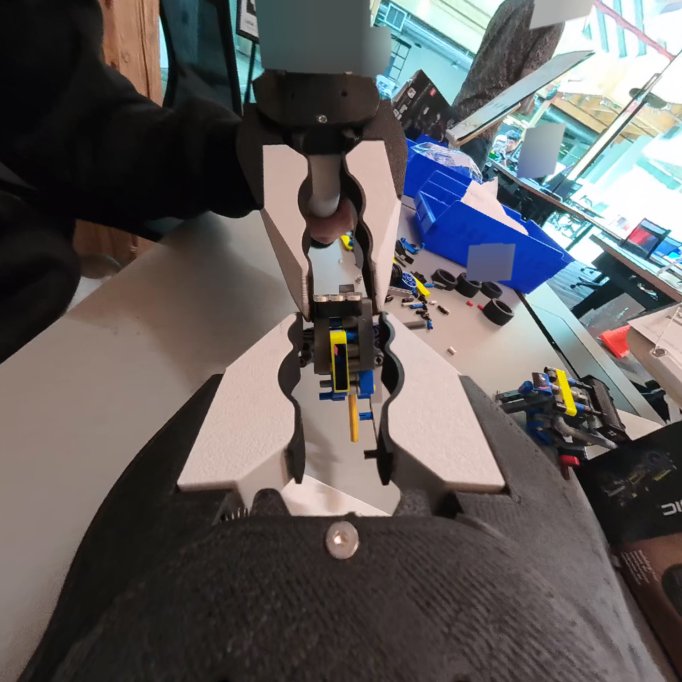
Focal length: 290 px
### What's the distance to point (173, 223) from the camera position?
0.340 meters

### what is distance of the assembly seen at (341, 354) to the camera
0.142 meters

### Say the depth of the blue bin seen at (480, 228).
0.529 meters

